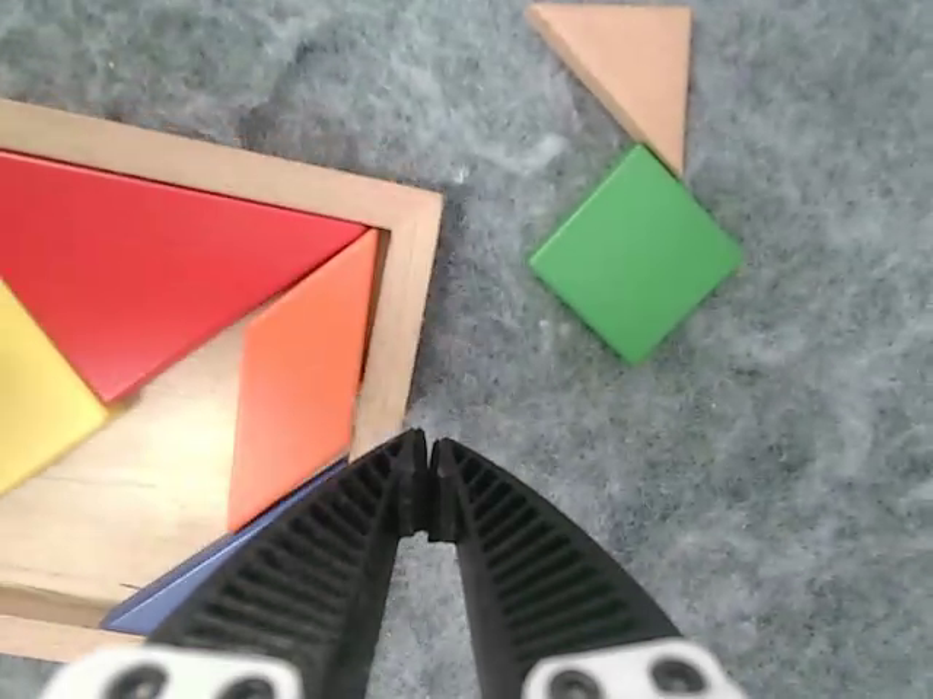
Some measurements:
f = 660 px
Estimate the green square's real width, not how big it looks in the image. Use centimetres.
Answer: My estimate is 3.6cm.
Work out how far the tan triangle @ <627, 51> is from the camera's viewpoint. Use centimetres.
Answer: About 14.2cm from the camera.
